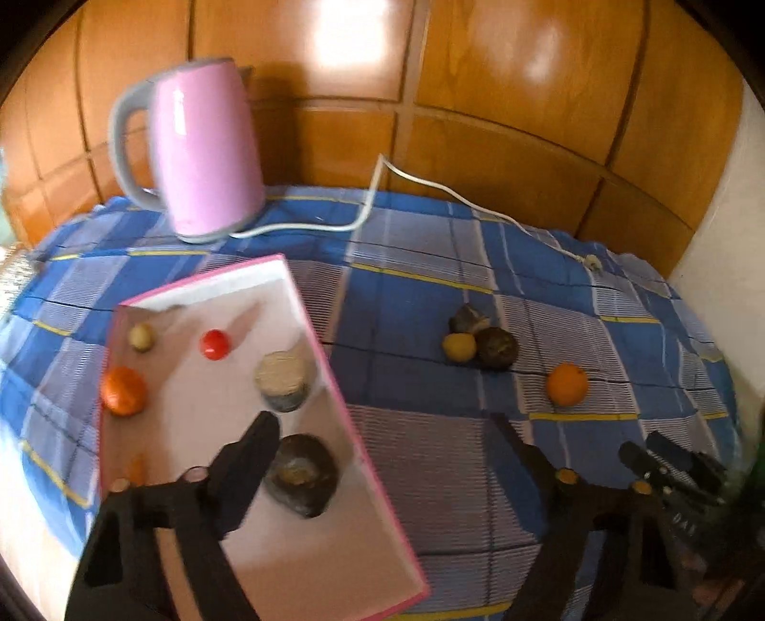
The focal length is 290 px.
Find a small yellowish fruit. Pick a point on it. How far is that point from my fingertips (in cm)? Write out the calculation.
Where the fingertips would meet: pixel (379, 409), depth ~ 13.1 cm
Small yellowish fruit: pixel (458, 346), depth ~ 23.9 cm
Forward = object depth - fingertip depth = 23.9 - 13.1 = 10.8 cm
Right of the fingertips ~ 6.5 cm
Down from the fingertips ~ -2.4 cm
Distance = sqrt(forward**2 + right**2 + down**2) = sqrt(10.8**2 + 6.5**2 + (-2.4)**2) = 12.8 cm
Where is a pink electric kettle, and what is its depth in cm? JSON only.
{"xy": [205, 162], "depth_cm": 25.3}
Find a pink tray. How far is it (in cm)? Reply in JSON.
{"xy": [349, 563], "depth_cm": 13.5}
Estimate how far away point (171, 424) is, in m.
0.174
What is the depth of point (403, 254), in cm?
34.2
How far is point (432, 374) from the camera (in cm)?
23.9
